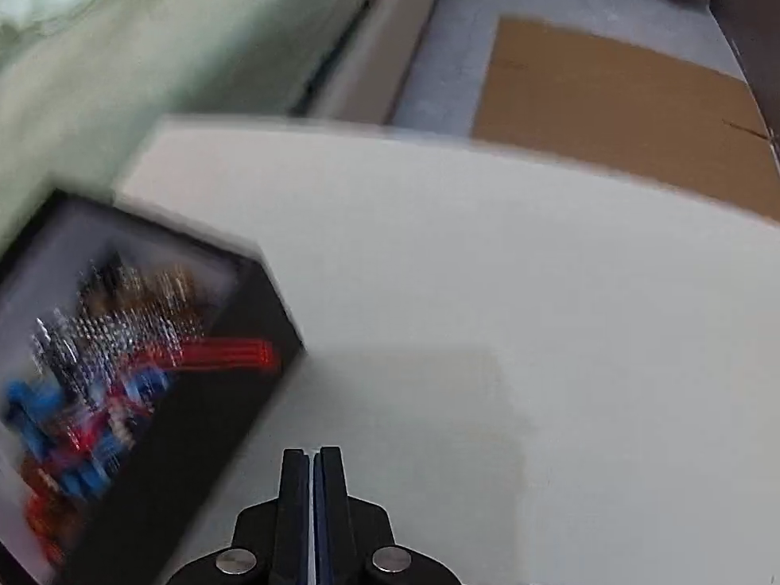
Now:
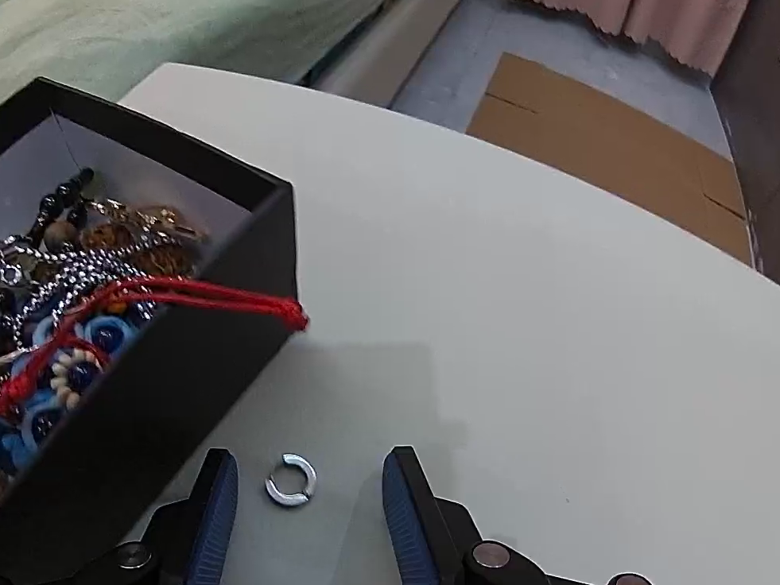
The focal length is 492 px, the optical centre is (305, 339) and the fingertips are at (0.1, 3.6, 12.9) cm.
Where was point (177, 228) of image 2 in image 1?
[191, 286]
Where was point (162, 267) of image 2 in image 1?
[186, 322]
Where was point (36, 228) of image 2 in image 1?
[77, 303]
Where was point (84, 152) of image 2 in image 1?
[104, 234]
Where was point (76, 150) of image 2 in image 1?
[99, 235]
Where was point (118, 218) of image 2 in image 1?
[143, 283]
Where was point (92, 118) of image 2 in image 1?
[103, 216]
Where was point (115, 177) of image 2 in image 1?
[135, 249]
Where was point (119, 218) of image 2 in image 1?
[144, 283]
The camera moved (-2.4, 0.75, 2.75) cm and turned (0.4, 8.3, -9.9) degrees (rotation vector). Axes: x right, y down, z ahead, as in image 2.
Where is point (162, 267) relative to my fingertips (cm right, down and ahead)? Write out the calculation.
Same point in image 1: (186, 322)
Lens distortion: small
Without the rotation = (186, 322) rotated by (-0.4, -8.3, 9.9) degrees = (112, 297)
Parallax in x = 112 - 162 = -50 px
Pixels from centre = 112 - 305 = -193 px
Depth = (focal length × move right - pixels from centre × move ahead) / parallax = (492 × (-2.4) - (-193) × 2.75) / (-50) = (-1180.8 - (-530.75)) / (-50) = -650.05 / (-50) = 13.0 cm
Right of the camera ≈ -3.9 cm
Down from the camera ≈ -2.0 cm
Offset = (right, down, depth) - fingertips = (-3.9, -2.0, 13.0) - (0.1, 3.6, 12.9) = (-4.0, -5.6, 0.1) cm
Would closing now pinch that exact spot? no
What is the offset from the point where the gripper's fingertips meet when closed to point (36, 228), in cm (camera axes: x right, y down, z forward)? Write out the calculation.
Same point in image 1: (77, 303)
Lens distortion: too large to triangulate
Estimated depth ≈ 14.1 cm
Right of the camera ≈ -8.9 cm
Down from the camera ≈ -3.7 cm
Offset = (right, down, depth) - fingertips = (-8.9, -3.7, 14.1) - (0.1, 3.6, 12.9) = (-9.0, -7.3, 1.2) cm
Would closing now pinch that exact spot? no
